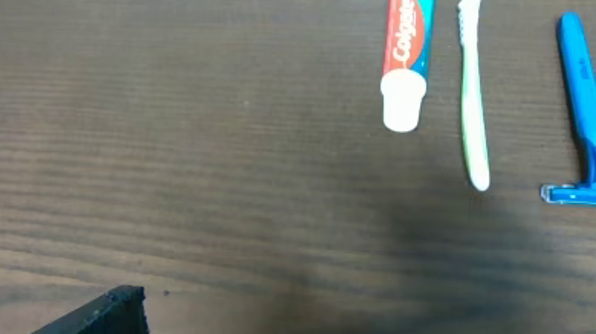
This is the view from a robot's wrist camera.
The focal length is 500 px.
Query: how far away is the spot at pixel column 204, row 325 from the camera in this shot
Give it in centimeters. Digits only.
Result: 20.5
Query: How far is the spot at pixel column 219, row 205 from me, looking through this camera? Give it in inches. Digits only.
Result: 9.1
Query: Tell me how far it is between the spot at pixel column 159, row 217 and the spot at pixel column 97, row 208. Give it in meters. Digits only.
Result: 0.031
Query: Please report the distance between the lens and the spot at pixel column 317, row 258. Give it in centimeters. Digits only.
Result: 21.0
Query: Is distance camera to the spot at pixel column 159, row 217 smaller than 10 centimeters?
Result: no
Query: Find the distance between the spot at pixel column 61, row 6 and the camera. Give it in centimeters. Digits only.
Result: 32.0
